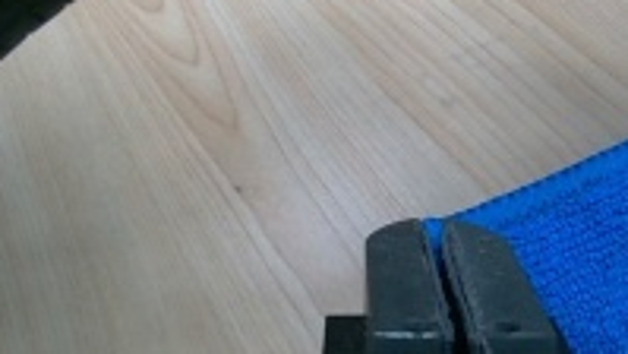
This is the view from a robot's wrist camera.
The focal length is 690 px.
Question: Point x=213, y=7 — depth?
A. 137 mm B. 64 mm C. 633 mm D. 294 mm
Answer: D. 294 mm

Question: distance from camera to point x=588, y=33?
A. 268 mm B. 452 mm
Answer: A. 268 mm

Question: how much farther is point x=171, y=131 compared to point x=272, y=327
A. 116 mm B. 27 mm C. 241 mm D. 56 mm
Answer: D. 56 mm

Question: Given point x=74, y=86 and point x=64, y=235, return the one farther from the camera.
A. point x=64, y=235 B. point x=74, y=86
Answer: B. point x=74, y=86

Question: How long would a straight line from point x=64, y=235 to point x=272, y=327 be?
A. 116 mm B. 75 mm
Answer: B. 75 mm

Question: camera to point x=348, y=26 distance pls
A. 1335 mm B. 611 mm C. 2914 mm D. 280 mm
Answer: D. 280 mm

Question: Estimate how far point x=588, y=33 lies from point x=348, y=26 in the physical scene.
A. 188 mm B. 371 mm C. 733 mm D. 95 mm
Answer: D. 95 mm

